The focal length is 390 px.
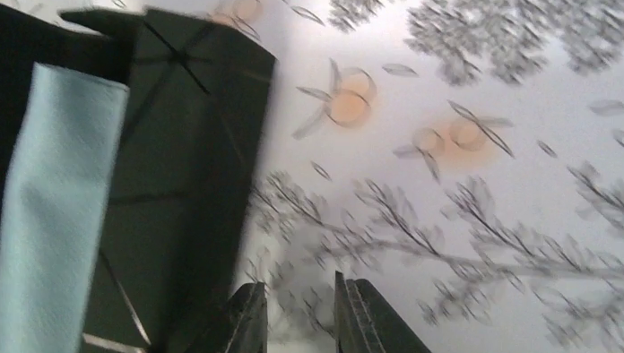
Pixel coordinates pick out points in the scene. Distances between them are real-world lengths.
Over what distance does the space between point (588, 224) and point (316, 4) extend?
8.5cm

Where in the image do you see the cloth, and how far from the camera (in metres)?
[49,218], 0.102 metres

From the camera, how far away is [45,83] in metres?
0.096

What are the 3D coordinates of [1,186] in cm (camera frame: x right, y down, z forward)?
(-8.7, 0.3, 10.5)

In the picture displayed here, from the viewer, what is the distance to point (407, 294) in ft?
0.311

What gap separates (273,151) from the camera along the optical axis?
10.7cm

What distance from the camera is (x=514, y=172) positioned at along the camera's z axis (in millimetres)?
88

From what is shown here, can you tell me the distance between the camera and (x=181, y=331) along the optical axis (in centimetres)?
8.9

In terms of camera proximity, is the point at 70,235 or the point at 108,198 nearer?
the point at 108,198

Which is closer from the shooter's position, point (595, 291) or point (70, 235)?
point (595, 291)

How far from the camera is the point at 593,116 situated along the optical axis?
0.276 feet

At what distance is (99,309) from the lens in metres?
0.082

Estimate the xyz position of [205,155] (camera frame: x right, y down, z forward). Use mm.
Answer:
(-24, -5, 85)

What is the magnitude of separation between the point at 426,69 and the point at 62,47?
104 mm

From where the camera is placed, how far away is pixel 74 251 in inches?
4.15

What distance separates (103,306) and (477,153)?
0.091 m

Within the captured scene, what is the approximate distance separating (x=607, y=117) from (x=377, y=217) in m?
0.054
